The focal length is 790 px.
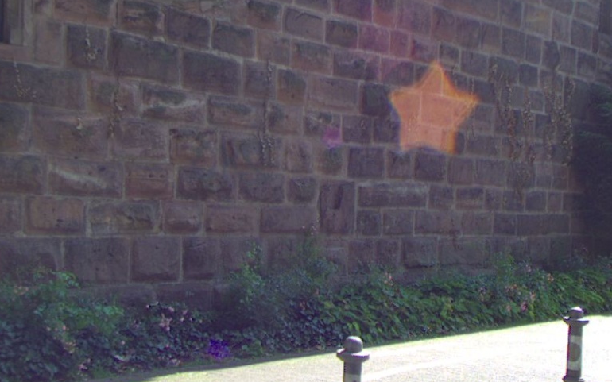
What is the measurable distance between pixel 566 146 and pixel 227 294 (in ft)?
25.8

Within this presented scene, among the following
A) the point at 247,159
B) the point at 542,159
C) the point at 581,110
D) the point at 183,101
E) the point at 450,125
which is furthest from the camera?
the point at 581,110

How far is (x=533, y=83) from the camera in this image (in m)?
13.3

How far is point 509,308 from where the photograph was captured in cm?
991

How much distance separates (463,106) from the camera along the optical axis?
1184cm

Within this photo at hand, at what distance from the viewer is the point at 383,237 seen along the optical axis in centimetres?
1065

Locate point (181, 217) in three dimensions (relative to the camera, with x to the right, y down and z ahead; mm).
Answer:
(-1327, 269, 8344)

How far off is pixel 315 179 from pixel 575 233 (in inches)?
256

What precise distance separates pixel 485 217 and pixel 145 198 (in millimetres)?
6115

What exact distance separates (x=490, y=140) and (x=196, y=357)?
23.0 ft

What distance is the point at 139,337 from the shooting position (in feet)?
22.6

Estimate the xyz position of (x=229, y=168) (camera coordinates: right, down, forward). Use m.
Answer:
(-0.87, -0.24, 8.89)

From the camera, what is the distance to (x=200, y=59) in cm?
857

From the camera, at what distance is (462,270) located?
39.0 ft

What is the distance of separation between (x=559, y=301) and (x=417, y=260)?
2.00m

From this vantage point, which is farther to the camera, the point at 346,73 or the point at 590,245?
the point at 590,245

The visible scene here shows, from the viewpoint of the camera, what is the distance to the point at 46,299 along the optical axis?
6.42 m

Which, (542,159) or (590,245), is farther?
(590,245)

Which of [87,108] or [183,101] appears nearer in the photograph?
[87,108]

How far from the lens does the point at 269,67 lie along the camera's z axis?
9.24 metres

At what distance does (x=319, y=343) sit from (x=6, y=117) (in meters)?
3.60

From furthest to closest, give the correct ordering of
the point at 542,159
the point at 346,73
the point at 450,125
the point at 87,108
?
1. the point at 542,159
2. the point at 450,125
3. the point at 346,73
4. the point at 87,108

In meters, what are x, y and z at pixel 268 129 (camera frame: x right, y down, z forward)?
(-0.44, -0.68, 9.25)
